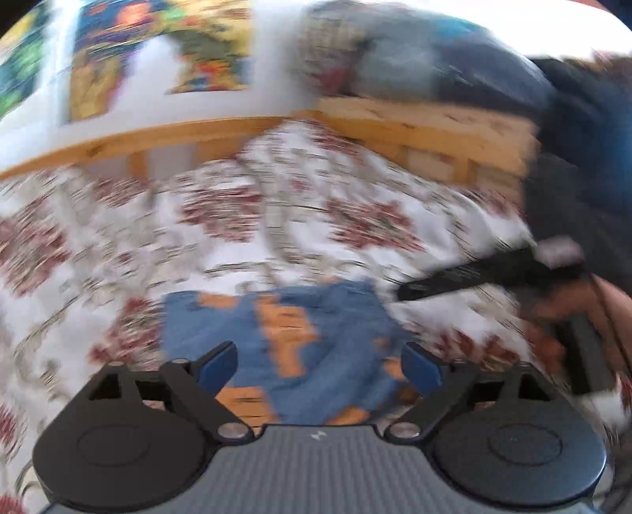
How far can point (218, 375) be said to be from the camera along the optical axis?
0.111m

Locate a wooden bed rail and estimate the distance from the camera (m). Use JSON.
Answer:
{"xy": [166, 138], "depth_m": 0.587}

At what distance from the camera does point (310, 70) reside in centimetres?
70.6

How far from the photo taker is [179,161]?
0.642 metres

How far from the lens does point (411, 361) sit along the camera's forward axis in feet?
0.403

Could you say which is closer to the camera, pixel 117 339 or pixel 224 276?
pixel 117 339

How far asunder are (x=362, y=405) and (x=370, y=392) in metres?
0.013

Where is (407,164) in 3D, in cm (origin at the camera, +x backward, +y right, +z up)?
(-67.2, 21.9, 26.9)

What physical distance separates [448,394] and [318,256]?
0.357 m

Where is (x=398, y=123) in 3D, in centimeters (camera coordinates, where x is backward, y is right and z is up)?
(-64.0, 19.5, 36.8)

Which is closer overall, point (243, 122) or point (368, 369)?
point (368, 369)

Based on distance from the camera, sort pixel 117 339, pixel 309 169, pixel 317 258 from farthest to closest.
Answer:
1. pixel 309 169
2. pixel 317 258
3. pixel 117 339

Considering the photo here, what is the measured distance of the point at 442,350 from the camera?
0.879 feet

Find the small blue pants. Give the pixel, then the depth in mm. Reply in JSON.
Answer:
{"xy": [336, 332], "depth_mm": 242}

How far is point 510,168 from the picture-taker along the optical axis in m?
0.471

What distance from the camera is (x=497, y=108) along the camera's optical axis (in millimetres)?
452

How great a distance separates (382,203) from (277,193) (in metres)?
0.195

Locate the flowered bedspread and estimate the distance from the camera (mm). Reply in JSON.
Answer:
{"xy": [221, 245], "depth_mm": 438}

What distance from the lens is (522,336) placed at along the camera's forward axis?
0.270 m

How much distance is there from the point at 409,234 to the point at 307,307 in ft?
0.889
